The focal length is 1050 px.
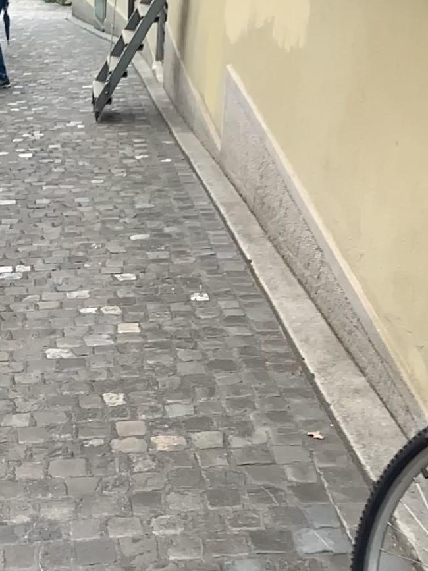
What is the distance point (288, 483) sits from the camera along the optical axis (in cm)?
271

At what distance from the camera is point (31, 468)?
2.75 meters

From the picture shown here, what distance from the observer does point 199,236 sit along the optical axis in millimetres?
5013

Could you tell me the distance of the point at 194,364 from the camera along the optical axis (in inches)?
137

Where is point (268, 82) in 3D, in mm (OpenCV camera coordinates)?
(246, -929, 4919)

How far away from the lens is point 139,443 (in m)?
2.90

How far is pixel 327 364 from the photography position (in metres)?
3.38

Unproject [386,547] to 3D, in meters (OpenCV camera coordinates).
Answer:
(0.39, 0.59, 2.38)

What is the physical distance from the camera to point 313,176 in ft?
13.3

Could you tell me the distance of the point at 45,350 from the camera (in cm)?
356

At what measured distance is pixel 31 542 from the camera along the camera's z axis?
7.89 feet
